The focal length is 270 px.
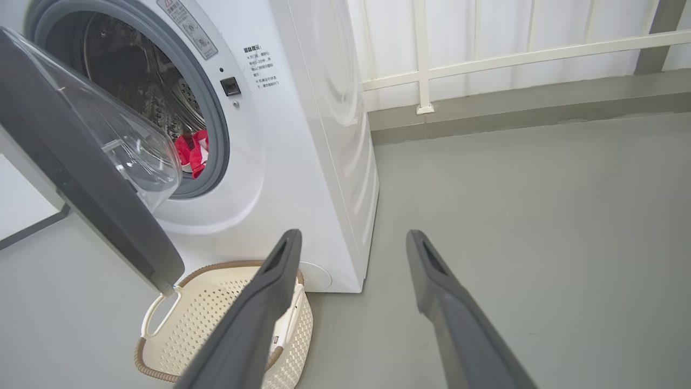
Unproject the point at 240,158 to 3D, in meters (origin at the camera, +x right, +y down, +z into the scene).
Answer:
(-0.152, -0.053, 0.392)

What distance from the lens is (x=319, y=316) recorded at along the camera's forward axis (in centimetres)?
51.9

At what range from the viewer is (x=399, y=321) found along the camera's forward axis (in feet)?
1.541

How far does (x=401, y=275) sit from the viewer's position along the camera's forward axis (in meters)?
0.542

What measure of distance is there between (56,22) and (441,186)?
78.7cm

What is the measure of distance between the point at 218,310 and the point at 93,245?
0.876m

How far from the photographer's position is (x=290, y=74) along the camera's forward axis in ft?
0.950

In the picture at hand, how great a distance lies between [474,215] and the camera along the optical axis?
2.015 ft

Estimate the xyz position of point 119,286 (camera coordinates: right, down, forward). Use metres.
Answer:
(-0.670, 0.277, 0.776)

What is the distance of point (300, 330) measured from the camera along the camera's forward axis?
0.409m

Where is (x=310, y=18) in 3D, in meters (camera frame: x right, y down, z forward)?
(-0.042, -0.227, 0.338)

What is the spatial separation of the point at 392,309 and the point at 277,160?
0.343 metres

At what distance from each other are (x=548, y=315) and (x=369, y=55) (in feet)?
3.052

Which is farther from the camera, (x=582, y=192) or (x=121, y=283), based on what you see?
(x=121, y=283)

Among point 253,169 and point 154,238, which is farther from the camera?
point 253,169

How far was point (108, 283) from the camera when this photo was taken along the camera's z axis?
0.796 m

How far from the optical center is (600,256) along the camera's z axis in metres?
0.457

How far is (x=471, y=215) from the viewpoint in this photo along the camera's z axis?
2.025ft

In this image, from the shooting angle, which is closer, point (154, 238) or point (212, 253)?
point (154, 238)

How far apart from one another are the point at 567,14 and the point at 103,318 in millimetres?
1606

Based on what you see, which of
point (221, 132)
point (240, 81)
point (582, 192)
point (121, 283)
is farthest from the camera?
point (121, 283)

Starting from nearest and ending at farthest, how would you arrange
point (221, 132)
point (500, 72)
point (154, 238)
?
point (154, 238) < point (221, 132) < point (500, 72)

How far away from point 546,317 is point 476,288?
0.109 meters
